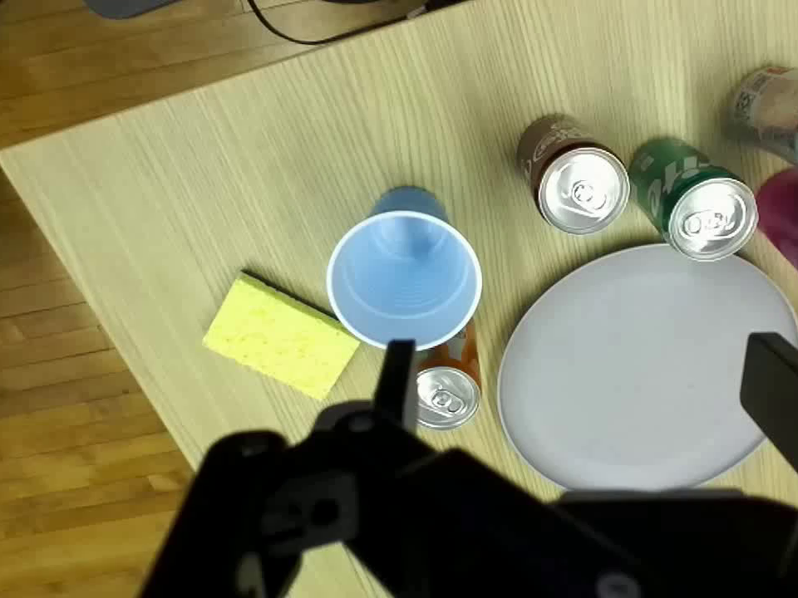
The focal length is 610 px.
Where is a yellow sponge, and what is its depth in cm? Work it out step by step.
Pixel: (271, 333)
Opposite edges: (220, 307), (342, 370)
Size in the image = sqrt((342 - 220)^2 + (370 - 307)^2) = 137 px
Actual size: about 10.8 cm
Depth = focal length * actual size / size in the image = 610 * 10.8 / 137 = 48.1 cm
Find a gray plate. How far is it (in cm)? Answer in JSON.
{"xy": [625, 418], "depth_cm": 55.5}
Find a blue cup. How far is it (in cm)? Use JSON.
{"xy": [404, 281], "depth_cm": 45.0}
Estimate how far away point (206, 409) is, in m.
0.544
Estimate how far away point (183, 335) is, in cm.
51.2
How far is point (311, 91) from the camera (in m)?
0.431
